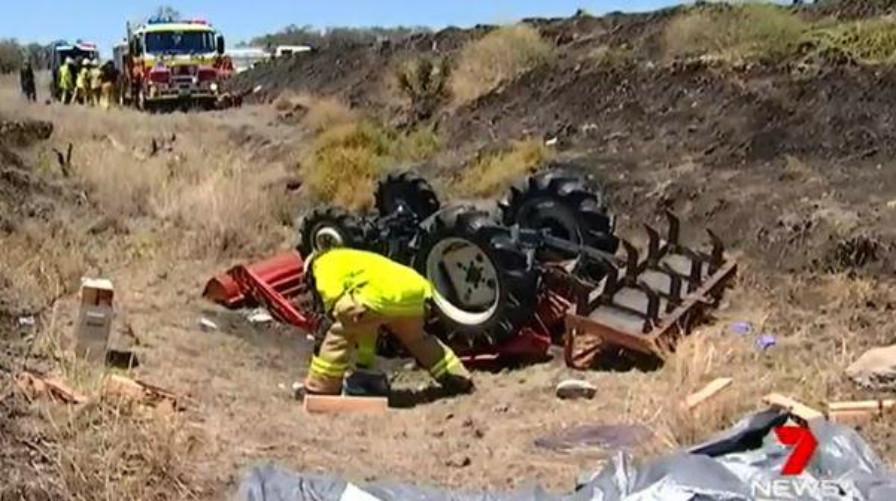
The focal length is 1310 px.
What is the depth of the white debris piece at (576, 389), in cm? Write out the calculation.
Endpoints: (555, 389), (597, 389)
Physical size ≈ 24.7 cm
Apparent size = 597 − 555 = 42 px
Depth = focal length × physical size ÷ apparent size = 1310 × 24.7 ÷ 42 = 770.4 cm
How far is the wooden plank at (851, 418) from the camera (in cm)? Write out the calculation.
Endpoints: (827, 413), (876, 413)
Physical size ≈ 24.0 cm
Apparent size = 876 − 827 = 49 px
Depth = focal length × physical size ÷ apparent size = 1310 × 24.0 ÷ 49 = 641.6 cm
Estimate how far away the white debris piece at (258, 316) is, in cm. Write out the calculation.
Endpoints: (245, 318), (272, 317)
Physical size ≈ 21.2 cm
Apparent size = √((272 − 245)² + (318 − 317)²) = 27 px
Depth = focal length × physical size ÷ apparent size = 1310 × 21.2 ÷ 27 = 1028.6 cm
